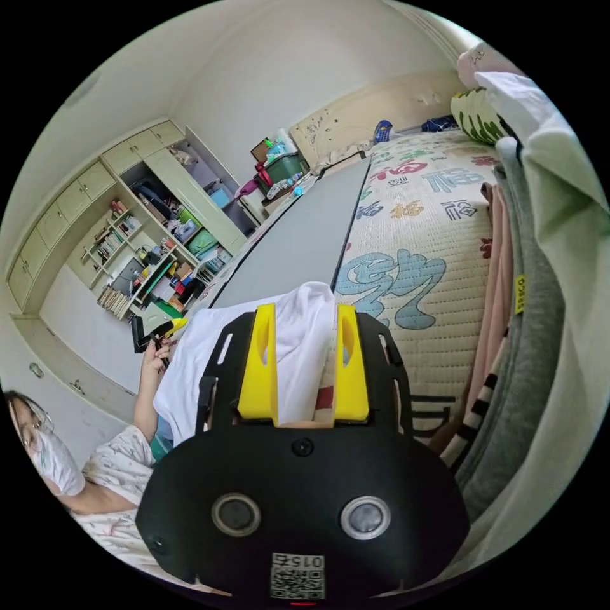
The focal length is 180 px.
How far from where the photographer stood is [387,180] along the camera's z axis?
555 mm

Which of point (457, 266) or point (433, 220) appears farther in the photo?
point (433, 220)

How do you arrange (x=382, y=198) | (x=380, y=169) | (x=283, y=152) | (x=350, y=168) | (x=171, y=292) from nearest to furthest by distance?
(x=382, y=198) → (x=380, y=169) → (x=350, y=168) → (x=283, y=152) → (x=171, y=292)

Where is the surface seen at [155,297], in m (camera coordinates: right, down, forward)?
(-2.645, -0.212, 2.555)

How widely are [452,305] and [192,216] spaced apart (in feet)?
12.543

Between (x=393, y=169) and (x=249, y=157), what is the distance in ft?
10.205

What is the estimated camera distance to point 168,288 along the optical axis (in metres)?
2.752

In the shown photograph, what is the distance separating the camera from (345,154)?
162.8cm

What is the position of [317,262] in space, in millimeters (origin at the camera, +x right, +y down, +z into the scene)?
(36, -118, 446)

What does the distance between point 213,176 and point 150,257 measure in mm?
2149

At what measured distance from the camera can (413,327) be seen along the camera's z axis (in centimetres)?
21.6

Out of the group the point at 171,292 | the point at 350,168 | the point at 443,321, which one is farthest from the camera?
the point at 171,292

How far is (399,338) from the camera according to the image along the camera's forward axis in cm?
22.0

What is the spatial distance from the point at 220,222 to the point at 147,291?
75.35 inches

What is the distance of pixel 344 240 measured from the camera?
1.437 ft

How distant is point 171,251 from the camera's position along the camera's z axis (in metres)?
2.491

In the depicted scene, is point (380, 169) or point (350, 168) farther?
point (350, 168)

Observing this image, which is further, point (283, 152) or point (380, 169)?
point (283, 152)

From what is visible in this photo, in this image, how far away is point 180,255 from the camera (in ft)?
8.768

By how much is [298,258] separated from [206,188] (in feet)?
12.882

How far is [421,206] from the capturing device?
0.347 metres

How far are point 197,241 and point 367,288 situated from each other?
11.605ft

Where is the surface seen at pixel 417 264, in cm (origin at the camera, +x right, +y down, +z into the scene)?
(19.8, -7.8, 26.7)
